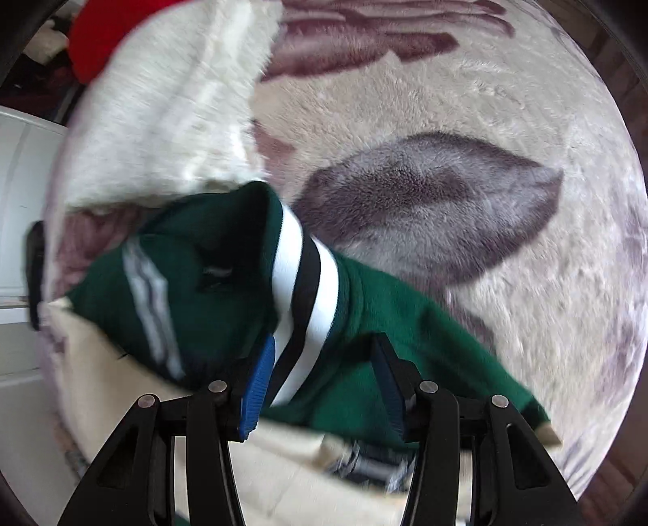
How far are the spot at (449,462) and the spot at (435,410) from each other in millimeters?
about 20 mm

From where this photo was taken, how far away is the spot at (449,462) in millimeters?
about 43 mm

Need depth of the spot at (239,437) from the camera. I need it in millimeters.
about 62 mm

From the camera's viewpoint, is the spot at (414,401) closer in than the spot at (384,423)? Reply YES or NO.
YES

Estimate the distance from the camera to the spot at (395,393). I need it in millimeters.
about 79 mm

